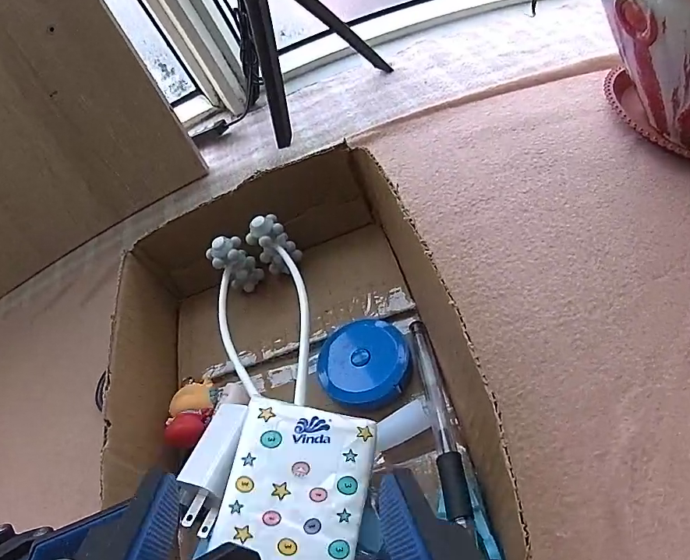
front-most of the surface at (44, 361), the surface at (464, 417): surface at (464, 417)
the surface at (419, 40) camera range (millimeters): 498
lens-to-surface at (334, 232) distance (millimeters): 321
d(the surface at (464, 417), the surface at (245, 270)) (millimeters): 162
